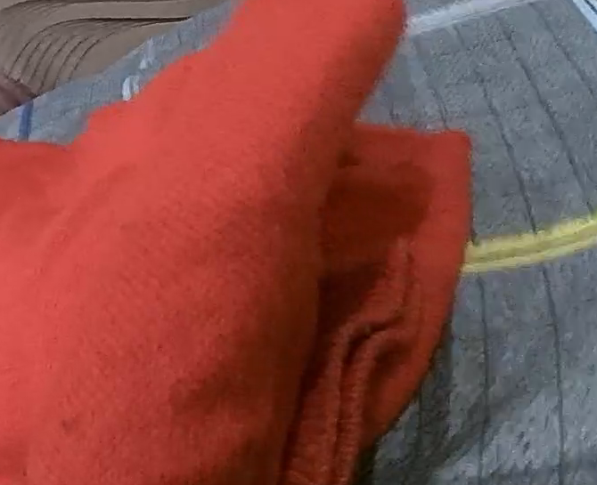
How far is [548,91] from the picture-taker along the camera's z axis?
5.80 inches

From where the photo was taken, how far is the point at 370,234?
0.12 meters

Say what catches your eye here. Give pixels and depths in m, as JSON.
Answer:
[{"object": "red garment", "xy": [146, 306], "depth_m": 0.072}]

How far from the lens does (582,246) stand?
0.374 ft

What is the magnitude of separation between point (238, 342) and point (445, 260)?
63 mm

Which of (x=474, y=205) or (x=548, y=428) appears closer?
(x=548, y=428)

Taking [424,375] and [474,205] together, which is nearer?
[424,375]

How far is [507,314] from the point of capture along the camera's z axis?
0.11 meters

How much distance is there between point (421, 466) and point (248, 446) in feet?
0.14

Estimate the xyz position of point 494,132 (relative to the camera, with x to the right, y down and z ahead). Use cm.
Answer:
(5.7, -3.2, 14.7)

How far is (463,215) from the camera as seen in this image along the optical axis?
128mm

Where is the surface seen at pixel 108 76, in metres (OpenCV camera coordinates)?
(-0.104, -0.100, 0.298)

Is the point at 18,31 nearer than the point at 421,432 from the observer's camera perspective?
No

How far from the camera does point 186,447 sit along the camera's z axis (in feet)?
0.22

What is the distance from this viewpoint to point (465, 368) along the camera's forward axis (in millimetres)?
109

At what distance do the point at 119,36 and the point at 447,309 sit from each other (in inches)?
10.59

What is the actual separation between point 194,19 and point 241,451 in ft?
0.85

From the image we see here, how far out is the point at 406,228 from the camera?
124mm
